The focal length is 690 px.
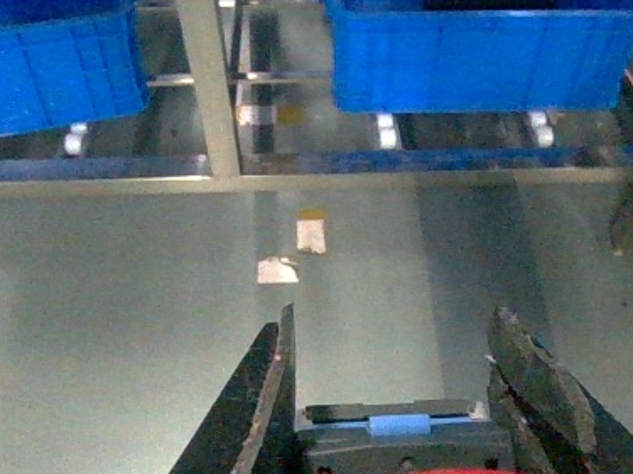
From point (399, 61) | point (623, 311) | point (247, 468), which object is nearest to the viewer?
point (247, 468)

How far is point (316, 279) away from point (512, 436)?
1052mm

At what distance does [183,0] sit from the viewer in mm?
655

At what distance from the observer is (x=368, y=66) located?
0.922 metres

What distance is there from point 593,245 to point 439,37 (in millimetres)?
510

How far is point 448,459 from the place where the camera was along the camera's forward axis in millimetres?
88

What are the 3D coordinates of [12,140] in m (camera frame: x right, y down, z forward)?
(-0.548, -0.175, 1.230)

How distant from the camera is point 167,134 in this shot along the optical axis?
50.46 inches

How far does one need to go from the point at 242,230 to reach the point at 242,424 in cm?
111.5

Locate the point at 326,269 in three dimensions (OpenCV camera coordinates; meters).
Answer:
(0.016, 0.052, 1.149)

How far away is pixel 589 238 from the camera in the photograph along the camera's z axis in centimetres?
118.4

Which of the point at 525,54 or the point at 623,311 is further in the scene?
the point at 623,311

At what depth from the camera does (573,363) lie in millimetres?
1068

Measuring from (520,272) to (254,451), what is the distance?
1.129m

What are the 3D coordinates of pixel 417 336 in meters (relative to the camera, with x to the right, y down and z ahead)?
(0.159, 0.156, 1.088)

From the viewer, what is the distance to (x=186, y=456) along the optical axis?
0.075m

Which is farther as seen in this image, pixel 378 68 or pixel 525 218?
pixel 525 218

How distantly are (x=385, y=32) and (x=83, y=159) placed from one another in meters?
0.444

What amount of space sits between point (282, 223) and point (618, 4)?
630mm

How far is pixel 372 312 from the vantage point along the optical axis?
1.108m

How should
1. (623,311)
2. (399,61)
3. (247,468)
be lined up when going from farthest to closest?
(623,311), (399,61), (247,468)

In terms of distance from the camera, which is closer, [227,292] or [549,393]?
[549,393]

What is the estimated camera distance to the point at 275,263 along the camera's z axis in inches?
45.34
